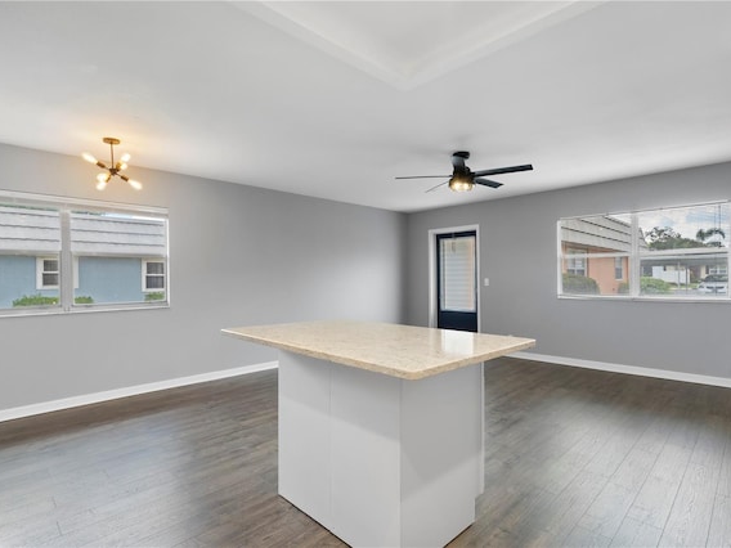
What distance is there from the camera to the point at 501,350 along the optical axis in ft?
5.57

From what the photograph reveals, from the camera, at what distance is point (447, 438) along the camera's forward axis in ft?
6.01

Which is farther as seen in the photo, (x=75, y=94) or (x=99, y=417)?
(x=99, y=417)

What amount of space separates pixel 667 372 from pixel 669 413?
4.60 feet

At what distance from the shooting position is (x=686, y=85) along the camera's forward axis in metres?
2.50

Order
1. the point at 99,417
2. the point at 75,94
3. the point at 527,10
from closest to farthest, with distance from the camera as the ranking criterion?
the point at 527,10 → the point at 75,94 → the point at 99,417

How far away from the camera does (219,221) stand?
4981 mm

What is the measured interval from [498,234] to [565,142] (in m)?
2.71

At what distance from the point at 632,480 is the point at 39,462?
12.8 feet

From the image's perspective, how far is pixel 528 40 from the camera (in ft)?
6.63

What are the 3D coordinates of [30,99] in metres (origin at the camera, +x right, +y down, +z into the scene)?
(-2.28, -1.19, 2.75)

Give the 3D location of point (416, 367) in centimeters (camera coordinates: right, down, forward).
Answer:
(18, 33, 138)

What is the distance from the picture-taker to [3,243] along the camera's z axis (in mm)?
3641

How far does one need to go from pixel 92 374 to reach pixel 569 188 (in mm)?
6163

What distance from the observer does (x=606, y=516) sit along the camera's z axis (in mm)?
2040

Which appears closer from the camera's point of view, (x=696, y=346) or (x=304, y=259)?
(x=696, y=346)

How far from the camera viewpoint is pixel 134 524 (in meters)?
2.07

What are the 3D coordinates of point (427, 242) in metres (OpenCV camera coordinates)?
(1.16, -0.58, 7.27)

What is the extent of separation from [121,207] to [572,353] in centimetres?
584

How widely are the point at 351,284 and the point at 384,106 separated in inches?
157

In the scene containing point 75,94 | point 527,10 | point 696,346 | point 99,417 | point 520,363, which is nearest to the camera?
point 527,10

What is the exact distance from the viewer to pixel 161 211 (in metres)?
4.53

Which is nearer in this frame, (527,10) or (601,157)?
(527,10)
